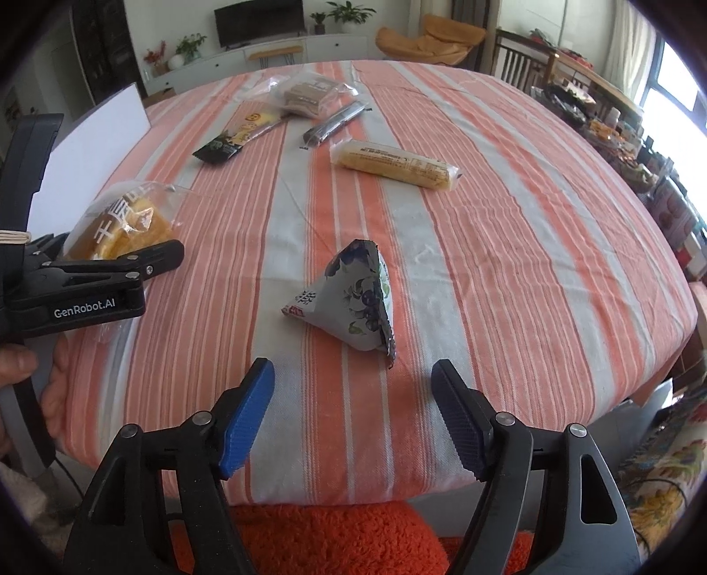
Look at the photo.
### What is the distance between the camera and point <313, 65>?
43.2 cm

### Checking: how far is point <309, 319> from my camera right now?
11.9 cm

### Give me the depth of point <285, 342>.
12.8 cm

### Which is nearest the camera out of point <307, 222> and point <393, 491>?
Point <393, 491>

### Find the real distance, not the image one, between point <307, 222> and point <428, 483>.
16.1 cm

